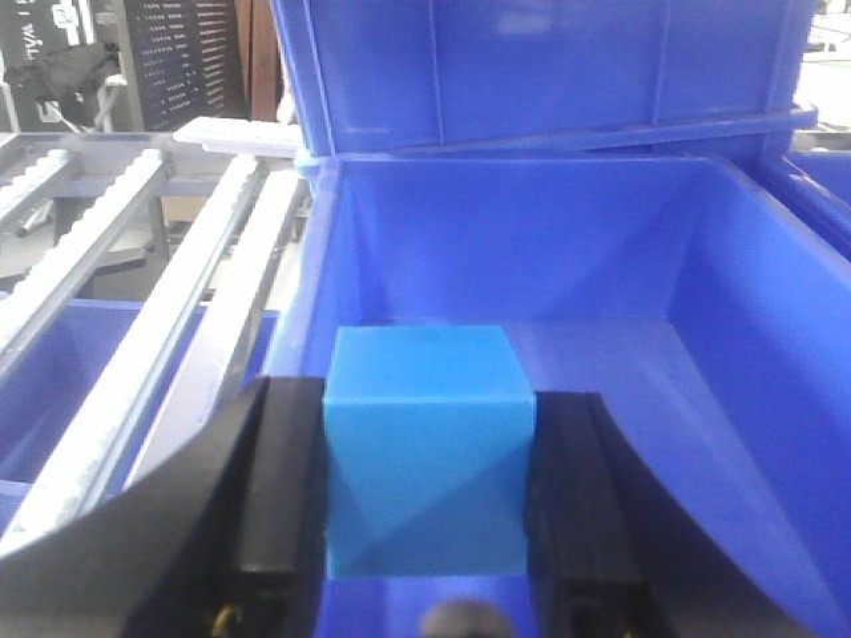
Which is nearer to us in this shot, the blue bin or the blue block?
[A] the blue bin [B] the blue block
Answer: [B]
How wide does the hand have to open to take the blue block?
[A] 62 mm [B] 17 mm [C] 32 mm
Answer: [C]
what length is the blue block
[A] 12 mm [B] 90 mm [C] 24 mm [D] 46 mm
Answer: [D]
